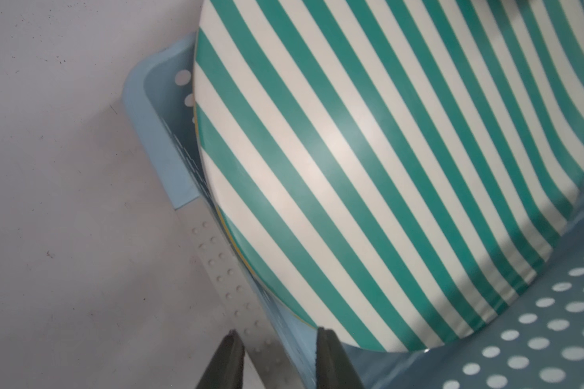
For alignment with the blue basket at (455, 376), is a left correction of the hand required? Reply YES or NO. NO
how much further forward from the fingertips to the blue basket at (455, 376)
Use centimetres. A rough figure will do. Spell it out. two centimetres
